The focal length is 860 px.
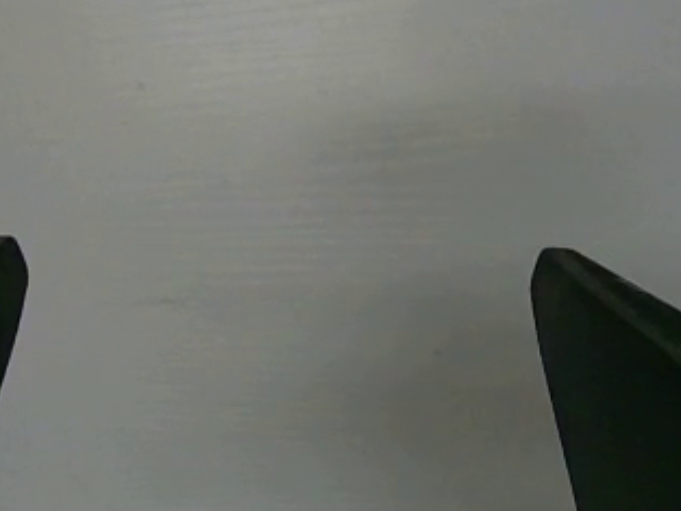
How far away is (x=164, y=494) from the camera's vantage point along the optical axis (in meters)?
0.344

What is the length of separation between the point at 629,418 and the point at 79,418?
0.275 m

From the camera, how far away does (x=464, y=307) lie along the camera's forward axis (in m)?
0.310

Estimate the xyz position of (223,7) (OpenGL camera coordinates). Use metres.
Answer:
(-0.042, 0.088, -0.294)

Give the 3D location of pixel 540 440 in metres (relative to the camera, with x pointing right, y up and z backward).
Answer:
(0.072, -0.066, -0.319)

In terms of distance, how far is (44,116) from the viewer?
0.312 metres

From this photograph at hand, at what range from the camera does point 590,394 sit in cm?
12.2

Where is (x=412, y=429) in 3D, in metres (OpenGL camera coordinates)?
(0.026, -0.064, -0.324)

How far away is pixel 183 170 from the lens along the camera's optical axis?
0.311 metres

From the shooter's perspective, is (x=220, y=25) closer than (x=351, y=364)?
Yes

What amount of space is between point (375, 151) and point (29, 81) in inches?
5.19

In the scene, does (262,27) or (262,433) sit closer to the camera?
(262,27)

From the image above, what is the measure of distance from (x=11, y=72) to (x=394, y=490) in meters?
0.213

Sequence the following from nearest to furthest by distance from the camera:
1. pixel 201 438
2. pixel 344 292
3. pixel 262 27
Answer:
pixel 262 27 < pixel 344 292 < pixel 201 438

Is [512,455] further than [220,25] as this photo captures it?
Yes

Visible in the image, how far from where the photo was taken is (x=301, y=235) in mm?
311

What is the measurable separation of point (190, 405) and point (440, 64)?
160 millimetres

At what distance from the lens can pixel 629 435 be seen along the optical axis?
0.353 feet

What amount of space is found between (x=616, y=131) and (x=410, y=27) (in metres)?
0.078

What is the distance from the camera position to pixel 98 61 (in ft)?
1.000

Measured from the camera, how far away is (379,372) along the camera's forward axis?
0.320 metres

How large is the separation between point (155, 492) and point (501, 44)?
0.217 metres

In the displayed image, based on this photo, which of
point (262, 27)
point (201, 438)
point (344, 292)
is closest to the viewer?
point (262, 27)
